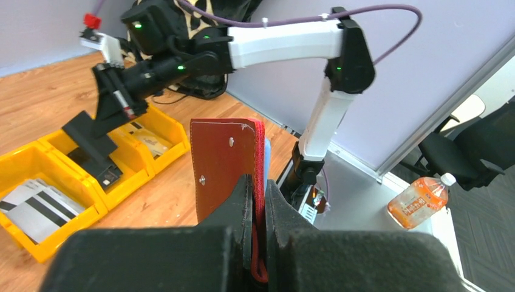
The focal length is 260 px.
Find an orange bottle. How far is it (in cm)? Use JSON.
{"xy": [422, 199], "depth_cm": 71.1}
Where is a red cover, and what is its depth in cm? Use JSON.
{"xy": [224, 161], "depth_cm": 15.2}
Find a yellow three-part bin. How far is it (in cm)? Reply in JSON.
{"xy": [40, 160], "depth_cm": 48.3}
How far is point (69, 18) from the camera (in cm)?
71.9
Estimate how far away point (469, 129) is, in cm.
231.7
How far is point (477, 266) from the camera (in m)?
2.03
